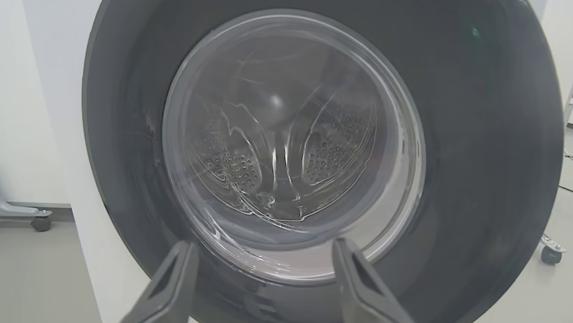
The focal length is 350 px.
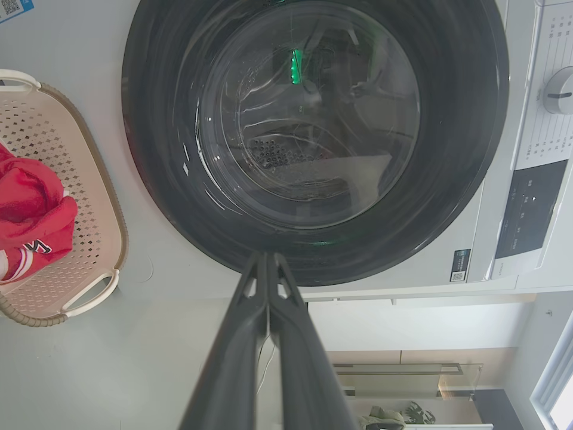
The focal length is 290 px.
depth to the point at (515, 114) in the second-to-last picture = 27 cm
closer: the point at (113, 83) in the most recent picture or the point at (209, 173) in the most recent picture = the point at (113, 83) in the most recent picture
